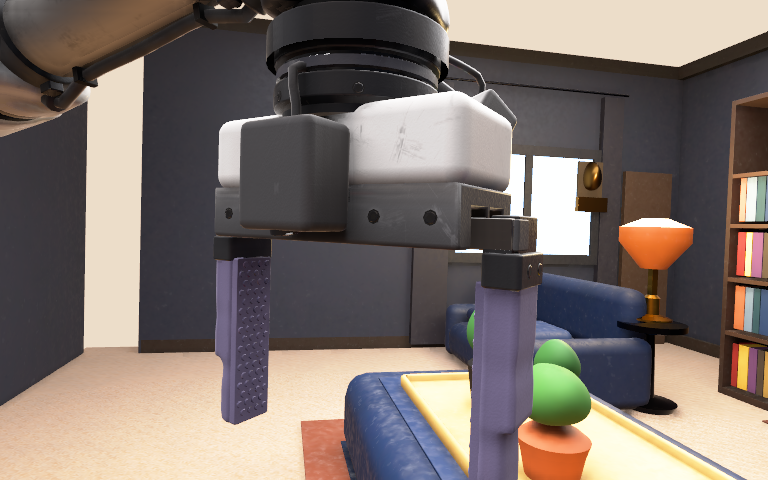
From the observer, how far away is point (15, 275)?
3.09 m

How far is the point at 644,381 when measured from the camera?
3.18m

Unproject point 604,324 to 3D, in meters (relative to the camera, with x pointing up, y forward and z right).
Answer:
(-0.606, 3.457, 1.580)

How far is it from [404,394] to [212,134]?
3.15 m

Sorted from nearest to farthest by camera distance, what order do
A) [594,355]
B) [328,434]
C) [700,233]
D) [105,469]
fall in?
[105,469] < [328,434] < [594,355] < [700,233]

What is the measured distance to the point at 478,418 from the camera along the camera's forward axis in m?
0.15

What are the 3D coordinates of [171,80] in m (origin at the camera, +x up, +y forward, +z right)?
(1.394, 4.215, -1.857)

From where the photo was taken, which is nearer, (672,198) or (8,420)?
(8,420)

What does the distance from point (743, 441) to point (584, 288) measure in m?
1.34

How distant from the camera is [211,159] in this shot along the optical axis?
430.3cm

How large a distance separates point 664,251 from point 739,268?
0.95 meters

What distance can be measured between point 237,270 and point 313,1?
0.11 metres

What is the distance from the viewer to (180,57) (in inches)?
166.31

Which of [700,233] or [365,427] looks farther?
[700,233]

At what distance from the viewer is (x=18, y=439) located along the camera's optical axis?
2528mm

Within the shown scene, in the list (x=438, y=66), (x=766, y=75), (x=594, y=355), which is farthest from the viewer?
(x=766, y=75)

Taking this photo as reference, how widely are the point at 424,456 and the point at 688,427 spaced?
89.20 inches

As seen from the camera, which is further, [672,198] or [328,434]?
[672,198]

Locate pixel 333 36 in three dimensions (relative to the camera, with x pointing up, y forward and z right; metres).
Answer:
(0.065, 0.154, -0.016)

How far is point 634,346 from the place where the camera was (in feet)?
10.42

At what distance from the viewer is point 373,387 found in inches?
89.46

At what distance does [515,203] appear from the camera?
488.8 cm

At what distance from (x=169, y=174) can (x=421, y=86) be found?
4520mm
